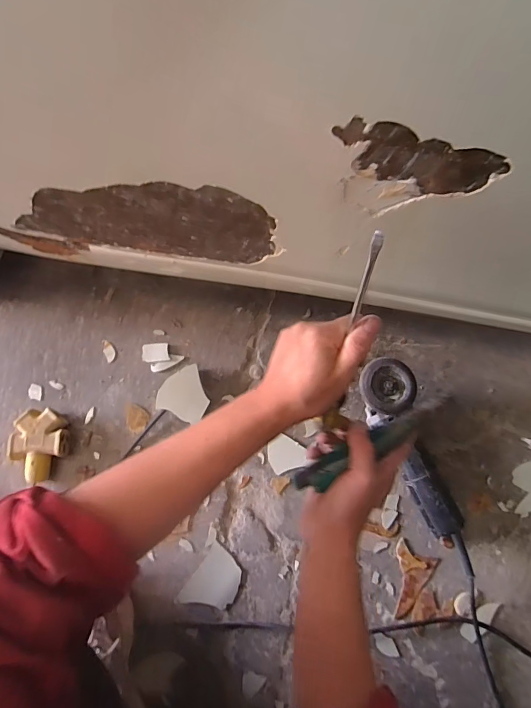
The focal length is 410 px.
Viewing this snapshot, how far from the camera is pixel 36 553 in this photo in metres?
0.28

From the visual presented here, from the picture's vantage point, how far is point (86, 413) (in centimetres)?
72.8

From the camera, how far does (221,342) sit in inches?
29.99

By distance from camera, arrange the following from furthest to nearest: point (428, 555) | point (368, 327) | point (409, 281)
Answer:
point (409, 281)
point (428, 555)
point (368, 327)

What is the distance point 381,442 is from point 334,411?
0.188 feet

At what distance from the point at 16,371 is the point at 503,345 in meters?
0.90

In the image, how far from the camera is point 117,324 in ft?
2.55

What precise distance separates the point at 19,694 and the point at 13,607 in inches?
1.67

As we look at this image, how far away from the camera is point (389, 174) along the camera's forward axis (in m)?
0.27

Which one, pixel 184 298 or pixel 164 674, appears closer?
pixel 164 674

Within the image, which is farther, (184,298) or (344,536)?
(184,298)

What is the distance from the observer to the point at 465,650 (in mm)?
609

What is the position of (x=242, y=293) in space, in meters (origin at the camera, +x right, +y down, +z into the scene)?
(-0.043, -0.119, 0.791)

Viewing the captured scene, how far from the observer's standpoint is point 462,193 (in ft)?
0.87

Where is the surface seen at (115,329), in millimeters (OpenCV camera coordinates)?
(-282, -49, 776)

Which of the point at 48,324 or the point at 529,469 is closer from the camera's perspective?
the point at 529,469

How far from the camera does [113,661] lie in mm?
552

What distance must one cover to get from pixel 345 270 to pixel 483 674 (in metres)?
0.68

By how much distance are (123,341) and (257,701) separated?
0.60 m

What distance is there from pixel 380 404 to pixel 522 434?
30.0 cm

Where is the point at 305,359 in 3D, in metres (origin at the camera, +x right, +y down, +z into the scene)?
(0.034, 0.004, 0.341)

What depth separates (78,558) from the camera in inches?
11.13

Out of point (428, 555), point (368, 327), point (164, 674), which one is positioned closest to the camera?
point (368, 327)
